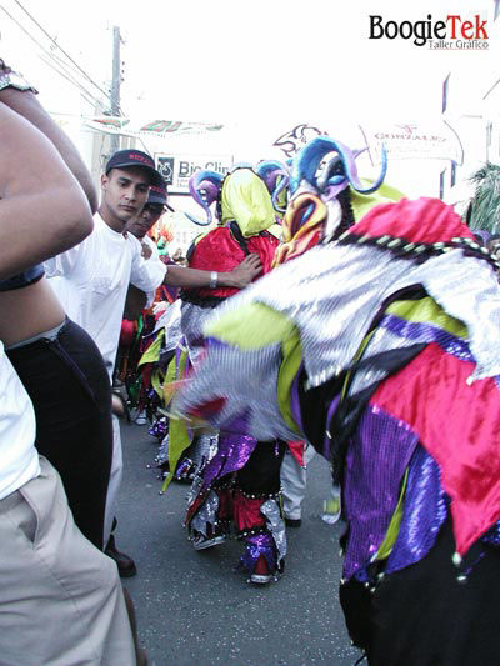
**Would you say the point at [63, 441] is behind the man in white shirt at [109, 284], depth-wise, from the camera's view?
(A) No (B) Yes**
(A)

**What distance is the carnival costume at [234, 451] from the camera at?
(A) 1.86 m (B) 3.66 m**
(B)

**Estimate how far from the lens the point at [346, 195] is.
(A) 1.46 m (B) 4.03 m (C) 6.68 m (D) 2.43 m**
(D)

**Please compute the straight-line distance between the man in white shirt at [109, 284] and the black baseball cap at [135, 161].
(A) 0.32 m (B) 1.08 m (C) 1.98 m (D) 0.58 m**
(D)

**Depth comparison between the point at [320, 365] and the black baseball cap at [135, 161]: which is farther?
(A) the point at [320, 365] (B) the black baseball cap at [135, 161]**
(B)

